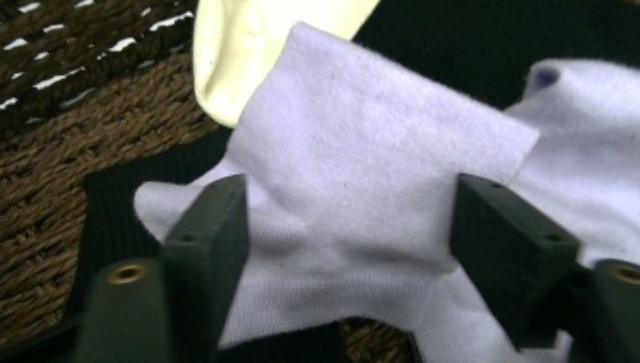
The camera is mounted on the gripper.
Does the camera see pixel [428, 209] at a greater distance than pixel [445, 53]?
No.
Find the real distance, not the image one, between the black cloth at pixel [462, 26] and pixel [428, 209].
Roughly 6.6 centimetres.
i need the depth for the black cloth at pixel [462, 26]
Roughly 12.0 centimetres.
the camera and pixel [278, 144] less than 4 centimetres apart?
No.
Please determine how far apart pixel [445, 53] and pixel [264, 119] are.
Roughly 6.5 centimetres.
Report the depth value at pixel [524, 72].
Roughly 12.0 centimetres.
